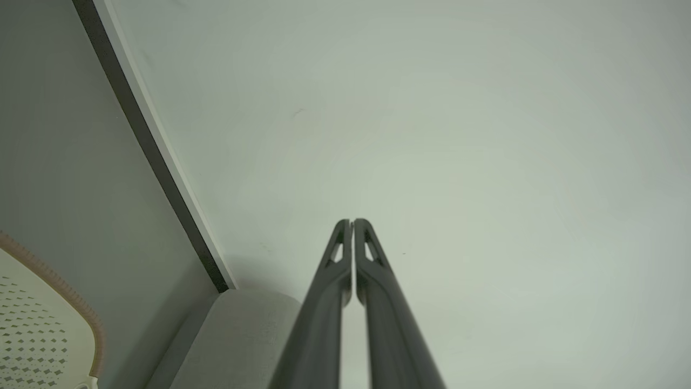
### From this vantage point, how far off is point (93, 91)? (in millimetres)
About 482 mm

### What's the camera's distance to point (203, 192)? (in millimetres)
About 661 mm

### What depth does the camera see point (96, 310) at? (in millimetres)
About 466 mm

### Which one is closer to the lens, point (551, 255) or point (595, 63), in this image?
Point (595, 63)

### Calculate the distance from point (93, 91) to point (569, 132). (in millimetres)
About 962 mm

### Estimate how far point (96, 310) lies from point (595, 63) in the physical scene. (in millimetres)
About 1038 mm

